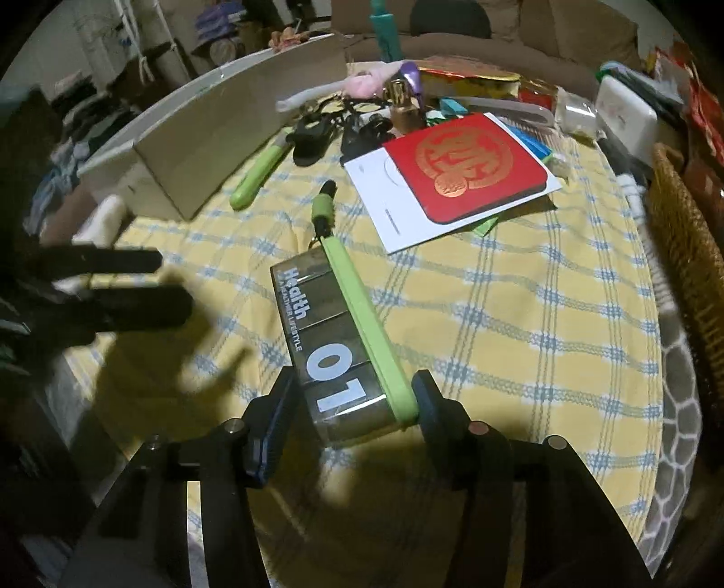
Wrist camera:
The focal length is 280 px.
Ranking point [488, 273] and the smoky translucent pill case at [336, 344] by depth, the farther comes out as point [488, 273].
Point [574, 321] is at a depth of twelve centimetres.
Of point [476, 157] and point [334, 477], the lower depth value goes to point [334, 477].
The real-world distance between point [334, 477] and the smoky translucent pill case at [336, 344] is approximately six centimetres.
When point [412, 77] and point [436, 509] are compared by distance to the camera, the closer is point [436, 509].
